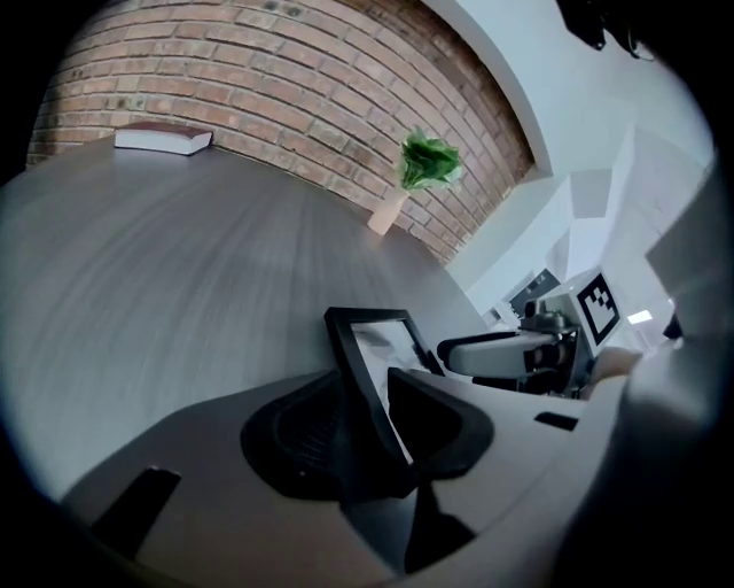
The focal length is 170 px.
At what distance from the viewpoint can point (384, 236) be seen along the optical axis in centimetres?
47.7

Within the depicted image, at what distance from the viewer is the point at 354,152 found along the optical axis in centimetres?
44.8

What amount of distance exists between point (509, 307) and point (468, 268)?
106.5cm

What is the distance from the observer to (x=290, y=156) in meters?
0.412

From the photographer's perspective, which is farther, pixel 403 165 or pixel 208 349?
pixel 403 165

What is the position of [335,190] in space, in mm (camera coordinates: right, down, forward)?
(-97, -325, 519)

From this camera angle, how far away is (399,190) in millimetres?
399

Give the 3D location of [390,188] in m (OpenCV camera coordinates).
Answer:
(0.089, -0.352, 0.557)

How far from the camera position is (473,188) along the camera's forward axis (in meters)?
0.614

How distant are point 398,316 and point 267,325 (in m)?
0.148

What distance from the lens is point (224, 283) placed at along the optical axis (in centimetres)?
12.3

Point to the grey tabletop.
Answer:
(172, 254)

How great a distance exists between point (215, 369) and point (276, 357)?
42 mm

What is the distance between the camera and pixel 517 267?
2.444 ft

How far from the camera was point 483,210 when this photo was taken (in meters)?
0.705

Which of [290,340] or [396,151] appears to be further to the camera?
[396,151]

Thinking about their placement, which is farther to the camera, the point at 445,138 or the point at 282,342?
the point at 445,138

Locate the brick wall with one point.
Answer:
(287, 82)

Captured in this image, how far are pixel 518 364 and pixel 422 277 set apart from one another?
312 millimetres
